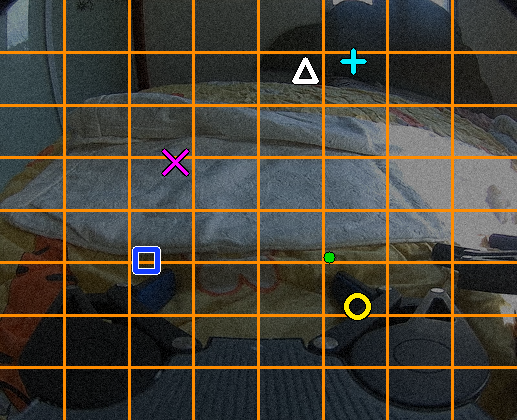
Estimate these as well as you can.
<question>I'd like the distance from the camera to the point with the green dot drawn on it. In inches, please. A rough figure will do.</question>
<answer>6 inches or so.</answer>
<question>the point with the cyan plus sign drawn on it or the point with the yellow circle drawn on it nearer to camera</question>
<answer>Pretty sure it's the point with the yellow circle drawn on it.</answer>
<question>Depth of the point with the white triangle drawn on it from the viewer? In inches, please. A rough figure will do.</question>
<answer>49 inches.</answer>
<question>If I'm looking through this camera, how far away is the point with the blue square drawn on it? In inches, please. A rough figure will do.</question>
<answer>Its depth is about 6 inches.</answer>
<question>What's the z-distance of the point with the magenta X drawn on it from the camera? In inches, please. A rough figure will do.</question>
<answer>Estimated at 9 inches.</answer>
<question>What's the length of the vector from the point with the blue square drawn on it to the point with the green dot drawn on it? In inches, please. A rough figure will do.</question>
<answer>They're about 5 inches apart.</answer>
